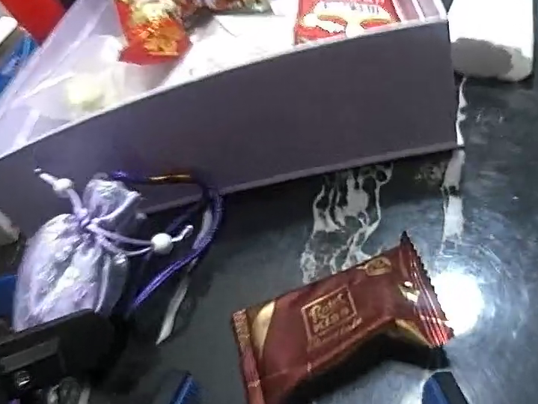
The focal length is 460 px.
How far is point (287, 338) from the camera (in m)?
0.139
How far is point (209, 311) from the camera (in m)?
0.165
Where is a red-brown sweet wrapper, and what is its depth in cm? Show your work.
Location: (298, 335)
Opposite edges: (241, 369), (431, 286)
Span in the image = √((431 − 241)² + (369 − 286)²) = 207 px
True span ≈ 6.4 cm
Depth = focal length × true span / span in the image = 460 × 6.4 / 207 = 14.2 cm
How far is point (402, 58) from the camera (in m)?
0.141
